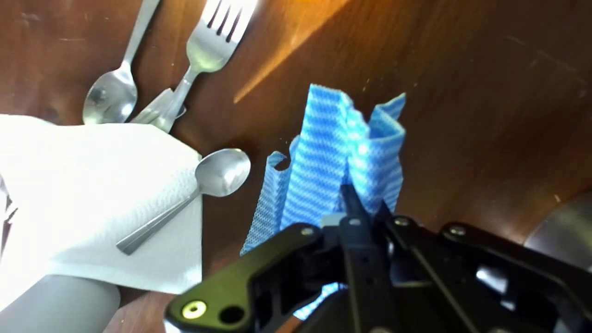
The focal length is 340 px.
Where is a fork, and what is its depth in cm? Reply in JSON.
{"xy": [218, 31], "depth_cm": 21.5}
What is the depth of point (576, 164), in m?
0.233
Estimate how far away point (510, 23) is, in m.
0.200
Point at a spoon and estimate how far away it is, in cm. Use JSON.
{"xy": [223, 169], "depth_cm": 24.6}
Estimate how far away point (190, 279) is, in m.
0.307
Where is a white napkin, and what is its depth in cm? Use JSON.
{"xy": [95, 176], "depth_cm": 26.3}
